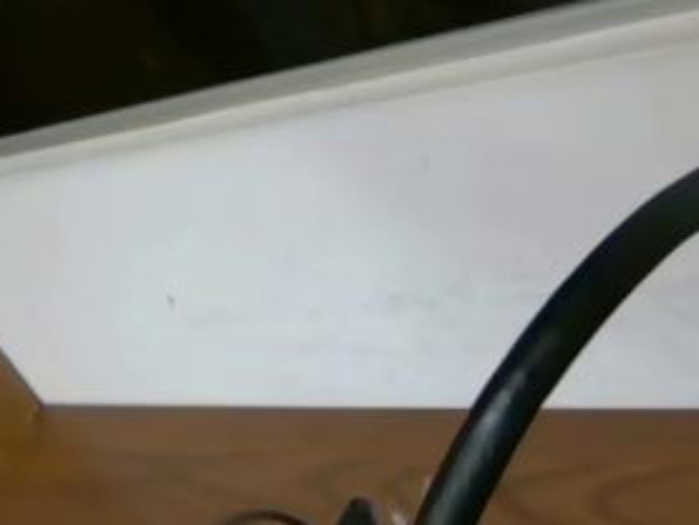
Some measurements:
**Question:** Please determine how far apart the spot at pixel x=230, y=374 and the spot at pixel x=362, y=263 are. I need it in m. A rough figure will do. Tell me briefly.
**Answer:** That's roughly 0.27 m.

**Question:** Guess how far the spot at pixel x=291, y=177 is from the lens. I need it in m. A rough figure will do. Tell me briefly.
**Answer:** 0.76 m or so.

**Question:** The spot at pixel x=84, y=241 is how far from the camera in m? A rough figure will do. Tell me briefly.
**Answer:** It's 0.93 m away.

**Question:** Determine the distance from the spot at pixel x=39, y=364 to the spot at pixel x=76, y=11. I need it in m. A rough figure will do. Tell me briefly.
**Answer:** That's roughly 0.49 m.

**Question:** What's the extra depth of the spot at pixel x=39, y=364 beyond the spot at pixel x=420, y=117 in m? A rough figure will do. Tell me briefly.
**Answer:** It's 0.46 m farther away.

**Question:** What depth does the camera see the spot at pixel x=230, y=374 at in m? A rough figure will do. Tell me briefly.
**Answer:** 0.97 m or so.

**Question:** Find the distance between the spot at pixel x=76, y=11 and the camera. I need it in m. A rough figure will do. Tell me briefly.
**Answer:** Depth: 0.90 m.

**Question:** Find out if the spot at pixel x=362, y=263 is farther than 0.4 m from the camera
True or false?
**Answer:** True

